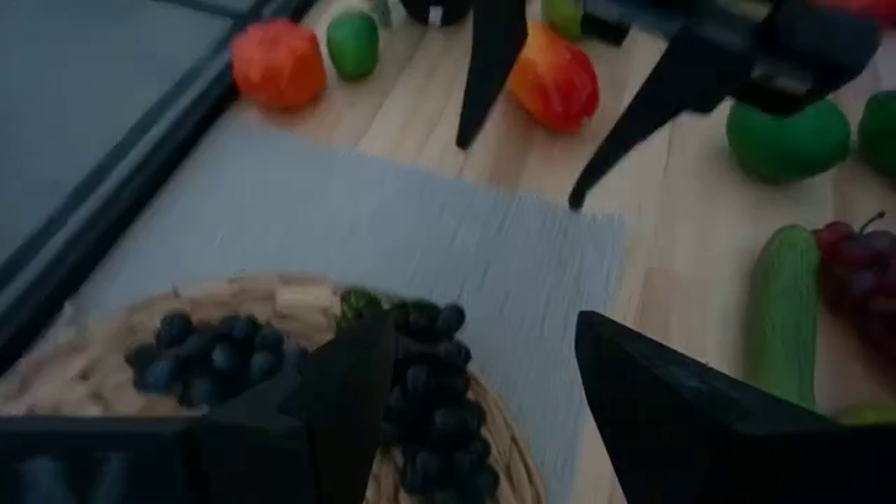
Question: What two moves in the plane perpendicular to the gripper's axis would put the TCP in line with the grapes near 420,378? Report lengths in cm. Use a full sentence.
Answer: The sideways and vertical offset from the gripper's axis to the grapes near 420,378 is 2.6 centimeters to the left and 8.1 centimeters down.

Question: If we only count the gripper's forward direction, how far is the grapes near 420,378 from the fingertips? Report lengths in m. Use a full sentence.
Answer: Projected onto the approach axis, the distance from the fingertips to the grapes near 420,378 comes to 0.098 meters.

